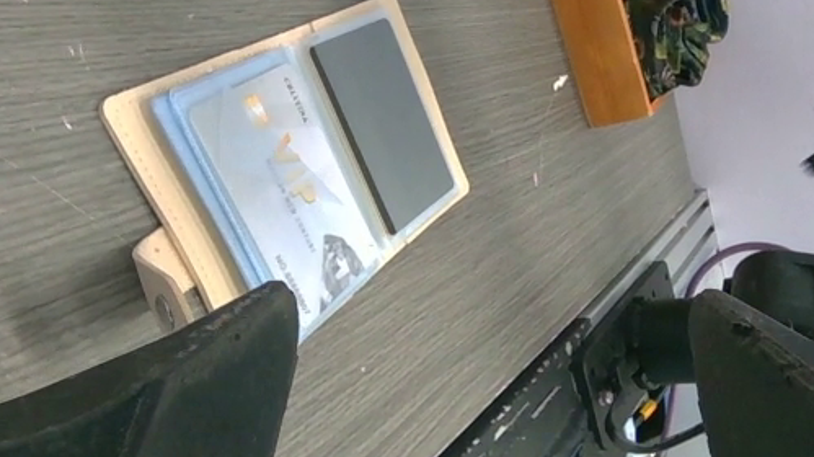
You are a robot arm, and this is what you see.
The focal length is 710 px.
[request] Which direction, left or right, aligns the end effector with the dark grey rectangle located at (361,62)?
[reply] Left.
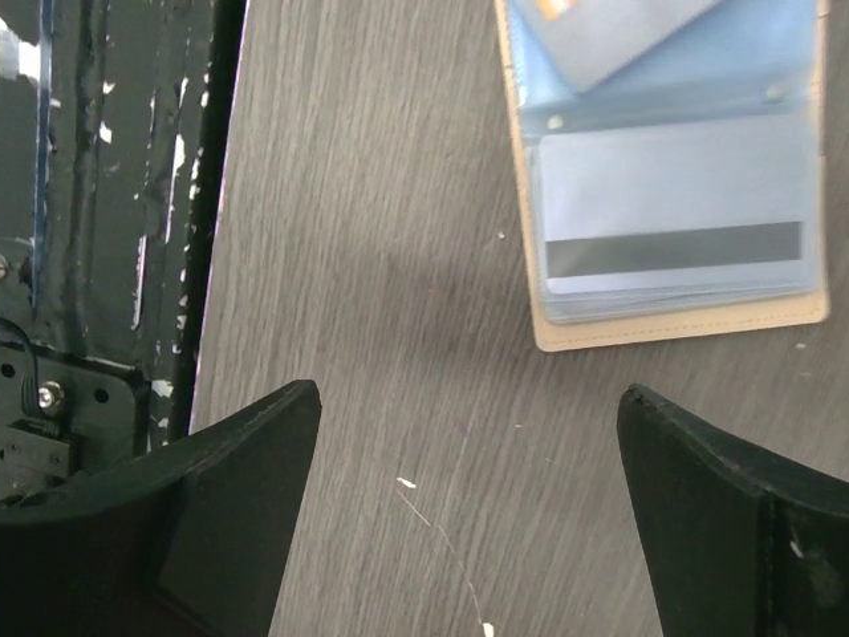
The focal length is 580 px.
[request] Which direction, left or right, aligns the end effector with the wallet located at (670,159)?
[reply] Right.
